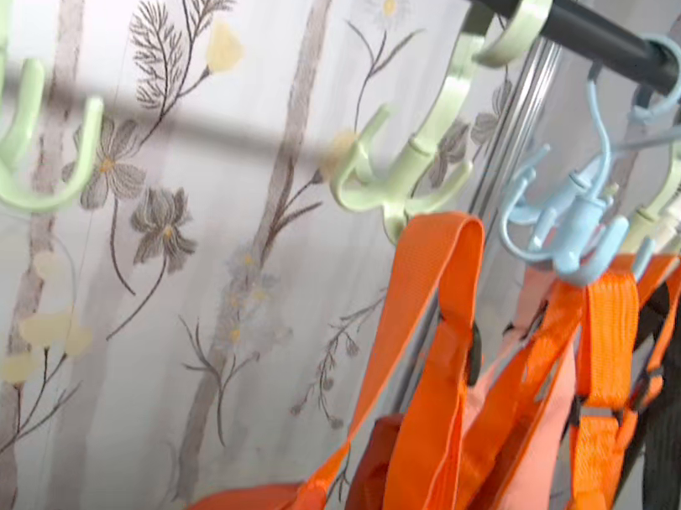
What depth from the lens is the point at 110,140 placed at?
561 millimetres

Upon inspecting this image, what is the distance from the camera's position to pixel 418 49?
0.807 meters

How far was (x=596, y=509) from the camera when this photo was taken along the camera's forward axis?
36.7 centimetres

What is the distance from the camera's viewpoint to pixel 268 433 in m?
0.894

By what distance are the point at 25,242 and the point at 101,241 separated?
0.278 feet

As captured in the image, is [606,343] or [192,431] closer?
[606,343]

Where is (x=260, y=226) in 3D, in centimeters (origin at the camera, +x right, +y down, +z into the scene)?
(-10.8, -3.6, 74.0)

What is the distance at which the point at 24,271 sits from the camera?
1.797 feet

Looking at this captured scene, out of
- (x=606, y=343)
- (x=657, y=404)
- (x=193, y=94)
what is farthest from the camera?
(x=193, y=94)

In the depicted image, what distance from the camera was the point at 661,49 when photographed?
35.2 cm

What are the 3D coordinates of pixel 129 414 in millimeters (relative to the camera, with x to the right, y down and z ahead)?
(-279, 200, 709)

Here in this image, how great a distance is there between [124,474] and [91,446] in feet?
0.246

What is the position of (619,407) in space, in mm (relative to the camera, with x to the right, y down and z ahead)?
(144, 77, 357)

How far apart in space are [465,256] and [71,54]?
1.387 feet

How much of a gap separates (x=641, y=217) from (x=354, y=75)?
410 mm

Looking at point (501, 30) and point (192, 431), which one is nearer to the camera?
point (501, 30)

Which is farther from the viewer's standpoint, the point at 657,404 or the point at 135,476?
the point at 135,476

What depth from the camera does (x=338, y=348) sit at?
36.58 inches

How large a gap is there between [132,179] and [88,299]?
144 millimetres

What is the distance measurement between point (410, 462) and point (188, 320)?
1.556 ft

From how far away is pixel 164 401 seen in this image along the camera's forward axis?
74.1cm

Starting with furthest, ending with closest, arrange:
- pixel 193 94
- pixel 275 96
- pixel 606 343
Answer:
pixel 275 96
pixel 193 94
pixel 606 343

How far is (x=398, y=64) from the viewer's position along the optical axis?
79.5 cm
